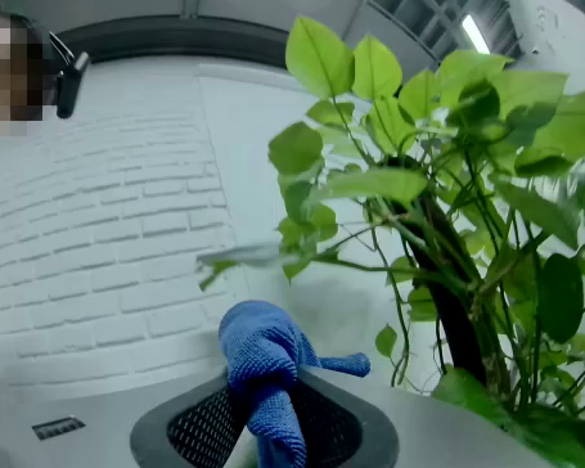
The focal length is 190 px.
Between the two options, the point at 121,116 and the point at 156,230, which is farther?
the point at 121,116

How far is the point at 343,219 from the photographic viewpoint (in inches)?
29.37

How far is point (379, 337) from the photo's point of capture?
18.77 inches

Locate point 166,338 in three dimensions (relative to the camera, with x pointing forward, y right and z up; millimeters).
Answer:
(334, -277, -225)

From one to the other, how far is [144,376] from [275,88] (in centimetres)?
174.1

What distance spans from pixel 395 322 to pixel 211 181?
789mm

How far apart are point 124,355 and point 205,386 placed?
17.01 inches

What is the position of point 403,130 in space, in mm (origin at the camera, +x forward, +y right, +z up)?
(405, 251, 239)

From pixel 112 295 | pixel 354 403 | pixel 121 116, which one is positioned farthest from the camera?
pixel 121 116

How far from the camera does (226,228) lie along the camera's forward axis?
0.54 metres

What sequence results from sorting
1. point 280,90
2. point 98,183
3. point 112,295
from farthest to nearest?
point 280,90, point 98,183, point 112,295

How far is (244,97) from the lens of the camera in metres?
1.06

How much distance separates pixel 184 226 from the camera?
494 millimetres

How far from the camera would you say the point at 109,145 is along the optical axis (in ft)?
1.77

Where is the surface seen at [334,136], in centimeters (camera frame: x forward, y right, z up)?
(41.8, 9.5, 21.4)

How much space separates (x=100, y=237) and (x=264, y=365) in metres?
0.59

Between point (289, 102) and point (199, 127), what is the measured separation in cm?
73.8

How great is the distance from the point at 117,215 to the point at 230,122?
2.154ft

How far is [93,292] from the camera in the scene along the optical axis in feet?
1.01

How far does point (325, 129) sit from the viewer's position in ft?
1.33

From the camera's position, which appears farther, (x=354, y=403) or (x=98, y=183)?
(x=98, y=183)

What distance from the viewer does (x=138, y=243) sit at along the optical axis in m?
0.42

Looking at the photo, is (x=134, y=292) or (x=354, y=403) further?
(x=134, y=292)
